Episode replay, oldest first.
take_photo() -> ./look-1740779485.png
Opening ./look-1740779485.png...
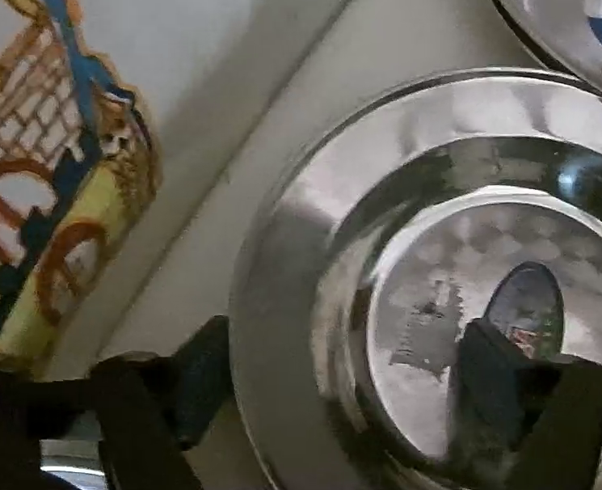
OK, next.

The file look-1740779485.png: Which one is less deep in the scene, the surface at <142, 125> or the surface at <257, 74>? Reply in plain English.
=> From the camera's viewpoint, the closer of the surface at <142, 125> and the surface at <257, 74> is the surface at <142, 125>.
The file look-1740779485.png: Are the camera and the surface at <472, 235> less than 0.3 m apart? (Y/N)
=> Y.
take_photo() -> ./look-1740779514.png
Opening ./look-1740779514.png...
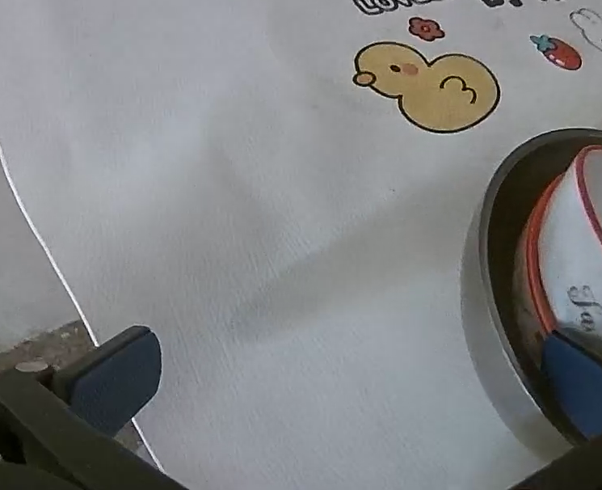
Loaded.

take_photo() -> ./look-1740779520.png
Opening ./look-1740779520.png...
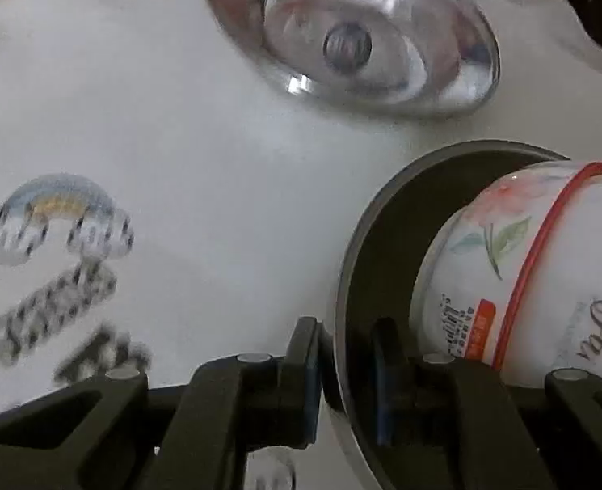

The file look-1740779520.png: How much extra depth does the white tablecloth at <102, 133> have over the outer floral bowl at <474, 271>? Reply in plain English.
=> From the viewpoint, the white tablecloth at <102, 133> is farther than the outer floral bowl at <474, 271> by approximately 0.129 m.
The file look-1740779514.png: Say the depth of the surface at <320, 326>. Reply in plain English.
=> The surface at <320, 326> lies at roughly 0.197 m from the camera.
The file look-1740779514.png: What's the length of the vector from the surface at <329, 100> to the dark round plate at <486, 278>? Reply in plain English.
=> The segment joining the surface at <329, 100> and the dark round plate at <486, 278> has a length of 0.129 m.
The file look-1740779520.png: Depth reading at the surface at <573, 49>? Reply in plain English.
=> The camera is separated from the surface at <573, 49> by 0.409 m.
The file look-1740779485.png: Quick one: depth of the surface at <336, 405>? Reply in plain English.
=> Measured from the camera, the surface at <336, 405> is 0.160 m away.
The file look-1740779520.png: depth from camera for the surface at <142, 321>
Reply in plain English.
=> The distance between the camera and the surface at <142, 321> comes out to 0.217 m.
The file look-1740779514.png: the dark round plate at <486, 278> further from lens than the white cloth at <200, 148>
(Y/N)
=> N.
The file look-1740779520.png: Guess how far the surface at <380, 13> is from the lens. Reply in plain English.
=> The depth of the surface at <380, 13> is 0.335 m.
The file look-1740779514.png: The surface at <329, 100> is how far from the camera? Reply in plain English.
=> Along the camera's viewing axis, the surface at <329, 100> is 0.254 m out.
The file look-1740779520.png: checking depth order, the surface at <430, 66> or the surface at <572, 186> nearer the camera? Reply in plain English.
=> When the surface at <430, 66> and the surface at <572, 186> are compared by distance to the camera, the closer is the surface at <572, 186>.
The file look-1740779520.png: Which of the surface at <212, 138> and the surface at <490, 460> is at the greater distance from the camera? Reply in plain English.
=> Of the surface at <212, 138> and the surface at <490, 460>, the one farther from the camera is the surface at <212, 138>.
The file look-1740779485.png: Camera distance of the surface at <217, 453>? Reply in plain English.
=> The surface at <217, 453> lies at roughly 0.163 m from the camera.
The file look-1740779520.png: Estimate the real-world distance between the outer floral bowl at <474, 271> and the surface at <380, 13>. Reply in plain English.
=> The segment joining the outer floral bowl at <474, 271> and the surface at <380, 13> has a length of 0.253 m.
